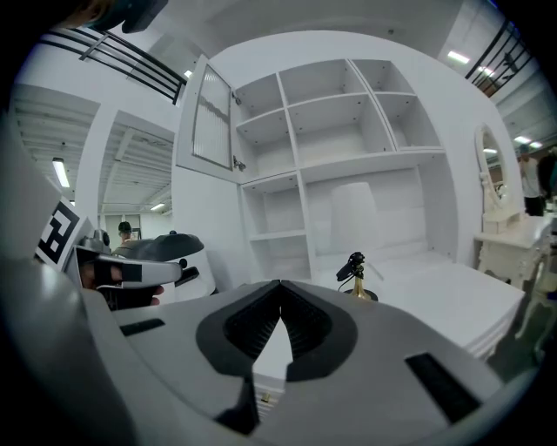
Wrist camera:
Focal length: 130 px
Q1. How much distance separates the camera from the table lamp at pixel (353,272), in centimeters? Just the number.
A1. 34.4

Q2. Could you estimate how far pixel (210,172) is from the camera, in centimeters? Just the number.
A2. 40.6

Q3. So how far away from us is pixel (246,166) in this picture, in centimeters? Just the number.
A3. 65.4

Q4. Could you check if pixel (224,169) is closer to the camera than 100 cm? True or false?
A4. True

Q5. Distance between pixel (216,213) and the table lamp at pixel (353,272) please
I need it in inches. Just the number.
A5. 38.8

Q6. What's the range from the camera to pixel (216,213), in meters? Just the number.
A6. 0.979

